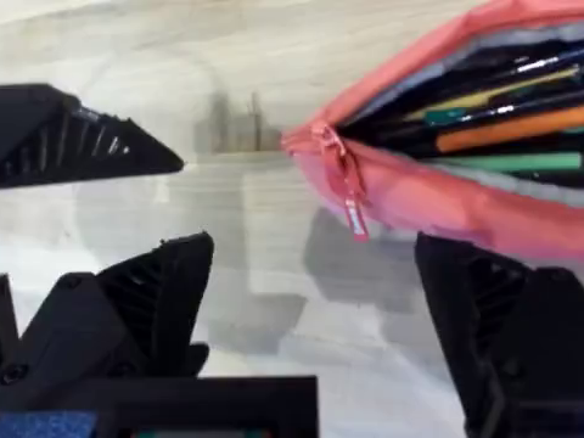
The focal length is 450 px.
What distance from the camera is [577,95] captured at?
217 mm

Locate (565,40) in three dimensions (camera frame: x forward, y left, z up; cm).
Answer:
(20.8, -13.2, 8.6)

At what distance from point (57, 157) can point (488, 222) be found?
204 mm

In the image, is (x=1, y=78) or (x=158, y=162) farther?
(x=1, y=78)

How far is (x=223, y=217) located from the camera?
36.3 centimetres

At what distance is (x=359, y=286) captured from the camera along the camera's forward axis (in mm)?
314

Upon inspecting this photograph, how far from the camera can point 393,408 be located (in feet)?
1.012

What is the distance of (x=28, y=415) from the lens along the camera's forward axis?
10.2cm

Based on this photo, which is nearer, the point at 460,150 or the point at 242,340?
the point at 460,150

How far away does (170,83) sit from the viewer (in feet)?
1.242

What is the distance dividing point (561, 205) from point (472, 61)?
0.284 ft

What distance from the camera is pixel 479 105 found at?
0.239 meters

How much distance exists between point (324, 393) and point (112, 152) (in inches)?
9.00

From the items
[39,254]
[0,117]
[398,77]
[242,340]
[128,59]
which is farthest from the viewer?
[39,254]

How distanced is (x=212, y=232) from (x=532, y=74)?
253 millimetres

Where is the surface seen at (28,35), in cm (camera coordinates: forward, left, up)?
(45.4, 26.3, 18.4)

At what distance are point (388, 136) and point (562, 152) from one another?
0.311 feet

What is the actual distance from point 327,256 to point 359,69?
13.3 cm

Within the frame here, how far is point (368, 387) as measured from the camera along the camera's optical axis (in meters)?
0.316

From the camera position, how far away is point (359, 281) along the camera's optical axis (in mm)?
314

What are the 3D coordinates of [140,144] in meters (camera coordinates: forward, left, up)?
(0.214, 0.072, 0.036)

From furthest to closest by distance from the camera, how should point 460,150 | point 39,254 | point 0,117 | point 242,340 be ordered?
point 39,254, point 242,340, point 460,150, point 0,117

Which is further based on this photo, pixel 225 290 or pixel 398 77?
pixel 225 290
